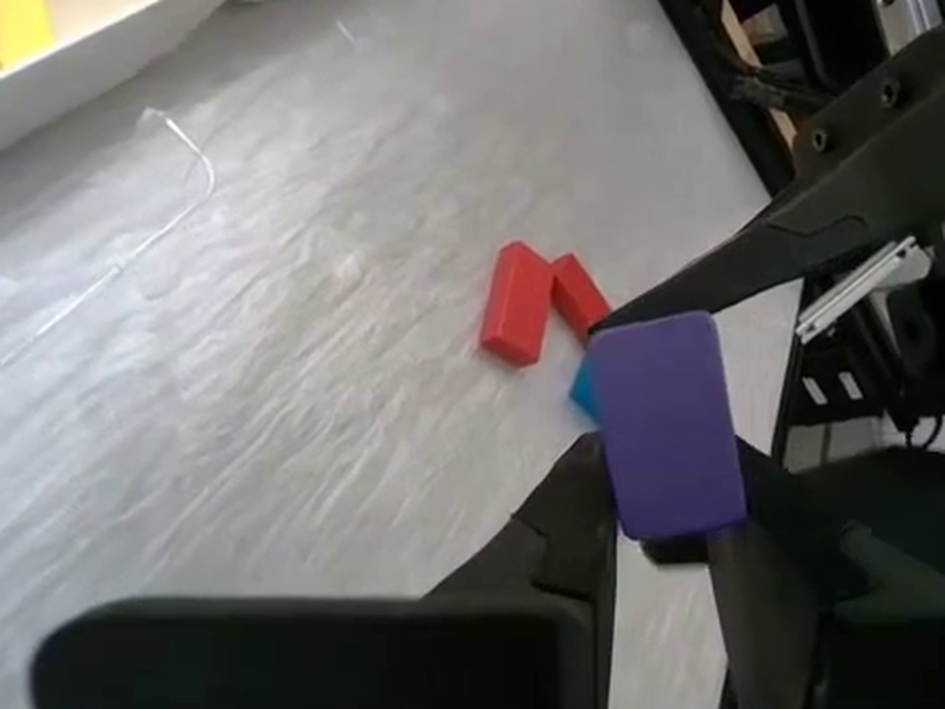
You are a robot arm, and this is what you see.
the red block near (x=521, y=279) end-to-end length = 6.4 cm
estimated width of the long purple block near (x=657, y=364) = 1.5 cm
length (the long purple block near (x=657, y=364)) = 2.5 cm
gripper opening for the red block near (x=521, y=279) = 3.3 cm
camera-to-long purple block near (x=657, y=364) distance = 8.0 cm
